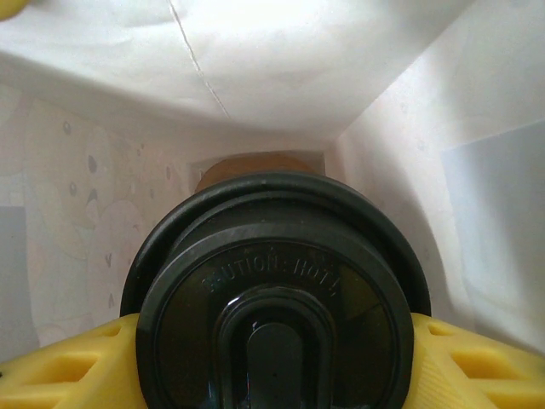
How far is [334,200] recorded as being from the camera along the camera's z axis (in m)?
0.087

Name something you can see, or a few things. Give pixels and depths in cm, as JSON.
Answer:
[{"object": "coffee cup", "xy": [274, 281], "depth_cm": 7.7}]

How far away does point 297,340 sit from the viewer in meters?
0.075

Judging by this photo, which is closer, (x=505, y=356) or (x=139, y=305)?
(x=505, y=356)

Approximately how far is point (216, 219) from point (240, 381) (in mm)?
39

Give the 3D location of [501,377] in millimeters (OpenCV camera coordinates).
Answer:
(48, 35, 69)

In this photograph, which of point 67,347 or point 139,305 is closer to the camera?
point 67,347

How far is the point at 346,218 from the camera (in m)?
0.088

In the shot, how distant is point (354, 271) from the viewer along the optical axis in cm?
7.6

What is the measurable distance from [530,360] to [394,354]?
1.02 inches

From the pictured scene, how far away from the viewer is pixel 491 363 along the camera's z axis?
7.1 centimetres

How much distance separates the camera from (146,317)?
0.077m

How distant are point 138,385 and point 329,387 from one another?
47mm

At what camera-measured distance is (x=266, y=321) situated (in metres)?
0.076

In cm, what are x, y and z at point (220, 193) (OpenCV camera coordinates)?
(-1.4, -0.4, 8.8)

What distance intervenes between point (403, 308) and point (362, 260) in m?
0.015

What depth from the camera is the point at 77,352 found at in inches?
2.81
